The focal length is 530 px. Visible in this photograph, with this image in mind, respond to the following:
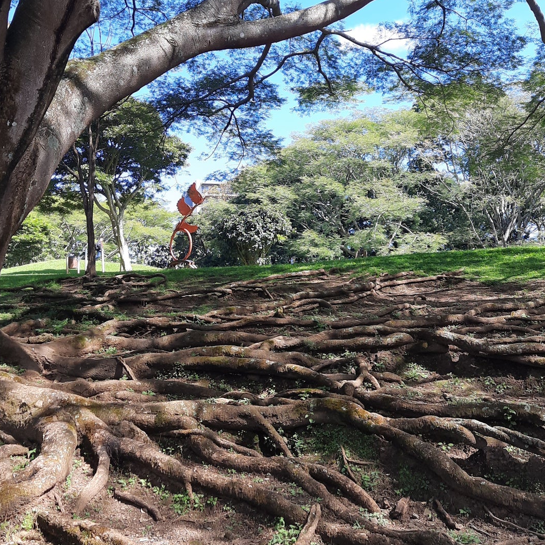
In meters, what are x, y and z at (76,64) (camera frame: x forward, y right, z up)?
(4.30, -1.66, 1.77)

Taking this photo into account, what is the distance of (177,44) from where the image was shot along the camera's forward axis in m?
4.52

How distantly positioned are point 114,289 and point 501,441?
6873 mm

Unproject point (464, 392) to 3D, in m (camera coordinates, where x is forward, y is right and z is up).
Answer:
(4.12, 1.42, -0.88)

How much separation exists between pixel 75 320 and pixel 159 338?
2.16 meters

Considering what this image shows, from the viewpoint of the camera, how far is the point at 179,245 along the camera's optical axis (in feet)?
86.0

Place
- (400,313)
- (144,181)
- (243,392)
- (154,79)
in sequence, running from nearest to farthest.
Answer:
(243,392) < (154,79) < (400,313) < (144,181)

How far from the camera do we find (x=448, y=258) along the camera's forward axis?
11660 millimetres

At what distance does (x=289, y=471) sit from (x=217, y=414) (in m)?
0.71

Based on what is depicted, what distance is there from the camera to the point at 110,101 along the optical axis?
434cm

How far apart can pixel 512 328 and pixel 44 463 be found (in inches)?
170

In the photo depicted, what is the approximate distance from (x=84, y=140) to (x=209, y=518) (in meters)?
14.2

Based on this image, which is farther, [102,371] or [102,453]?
[102,371]

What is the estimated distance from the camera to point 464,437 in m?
3.17

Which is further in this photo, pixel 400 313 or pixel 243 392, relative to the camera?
pixel 400 313

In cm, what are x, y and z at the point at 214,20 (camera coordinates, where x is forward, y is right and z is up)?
(476, -54, 233)

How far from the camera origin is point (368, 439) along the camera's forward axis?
11.2 feet

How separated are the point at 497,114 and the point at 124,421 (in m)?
21.4

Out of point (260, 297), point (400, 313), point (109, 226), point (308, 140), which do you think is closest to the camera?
point (400, 313)

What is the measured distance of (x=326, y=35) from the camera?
28.5 feet

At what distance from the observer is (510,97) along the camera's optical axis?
72.6 ft

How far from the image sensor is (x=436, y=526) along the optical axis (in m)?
2.73

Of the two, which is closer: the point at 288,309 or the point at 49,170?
the point at 49,170
